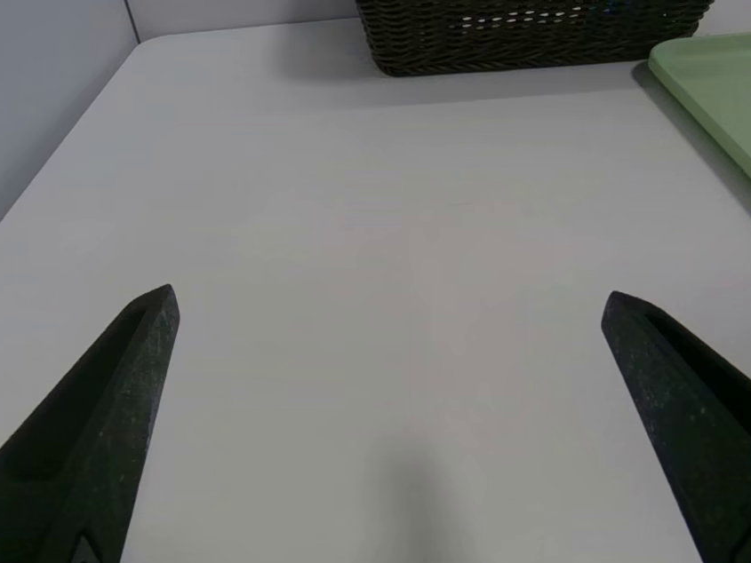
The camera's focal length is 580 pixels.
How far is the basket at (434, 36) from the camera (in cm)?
41.9
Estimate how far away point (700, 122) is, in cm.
33.8
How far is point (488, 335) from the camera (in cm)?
23.9
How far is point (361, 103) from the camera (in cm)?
41.1
